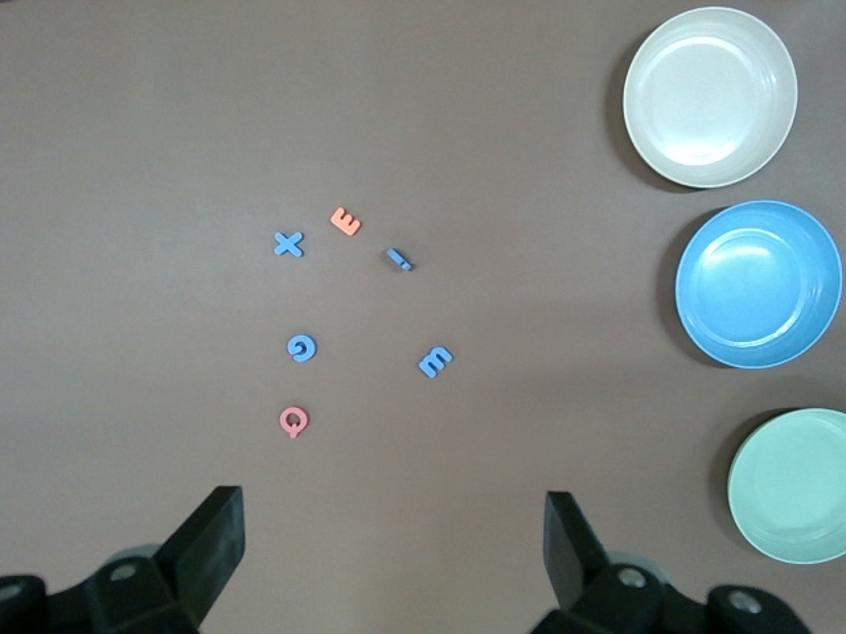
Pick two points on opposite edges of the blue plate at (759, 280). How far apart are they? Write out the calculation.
Physical span ≈ 19.7 cm
Edge pixels: (758, 201), (758, 367)
Apparent span = 367 - 201 = 166 px
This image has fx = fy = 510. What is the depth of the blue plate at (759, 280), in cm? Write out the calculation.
Distance from the camera = focal length · physical span / apparent span = 510 · 19.7 / 166 = 60.5 cm
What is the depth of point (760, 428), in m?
0.62
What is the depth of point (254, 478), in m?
0.64
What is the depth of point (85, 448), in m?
0.64
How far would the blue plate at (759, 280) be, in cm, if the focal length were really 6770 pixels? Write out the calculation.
Distance from the camera = focal length · physical span / apparent span = 6770 · 19.7 / 166 = 803.4 cm
